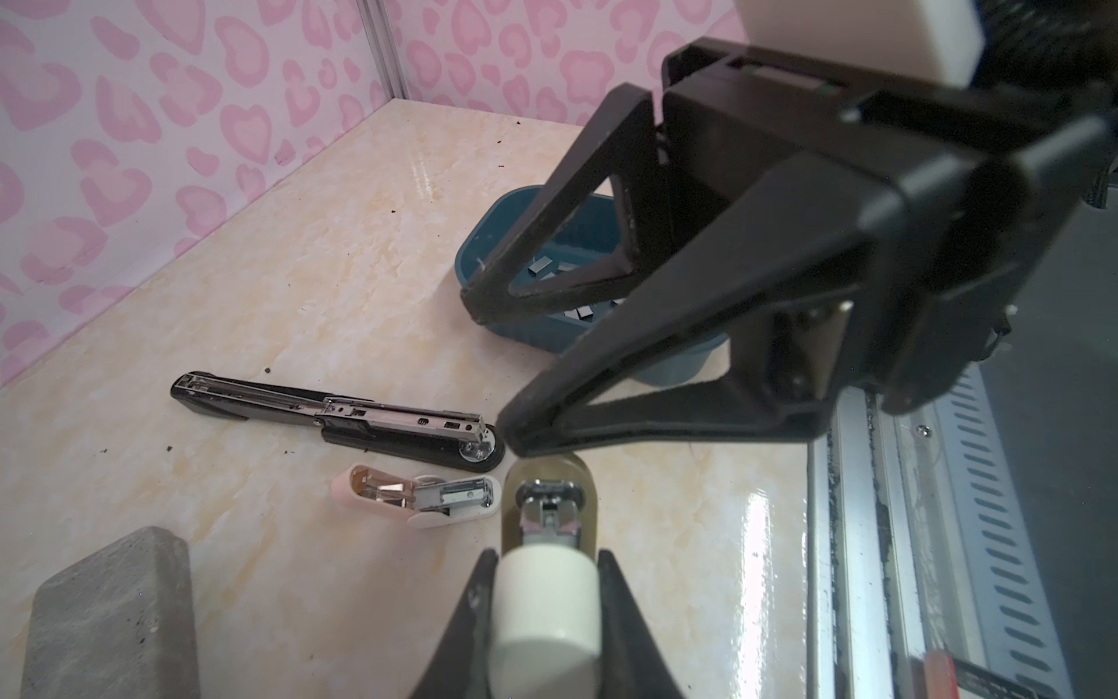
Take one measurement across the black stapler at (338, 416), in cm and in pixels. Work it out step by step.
True span ≈ 3.9 cm
Endpoints: (333, 443), (342, 396)
Span in pixels = √((342 - 333)² + (443 - 396)²) = 48 px
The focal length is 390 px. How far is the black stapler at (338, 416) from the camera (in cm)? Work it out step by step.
Distance = focal length · true span / span in pixels = 390 · 3.9 / 48 = 31.7 cm
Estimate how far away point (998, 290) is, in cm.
7.0
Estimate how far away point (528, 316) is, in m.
0.14
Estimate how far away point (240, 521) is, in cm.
29.3
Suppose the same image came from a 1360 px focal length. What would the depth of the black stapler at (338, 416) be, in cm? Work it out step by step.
Distance = focal length · true span / span in pixels = 1360 · 3.9 / 48 = 110.5 cm
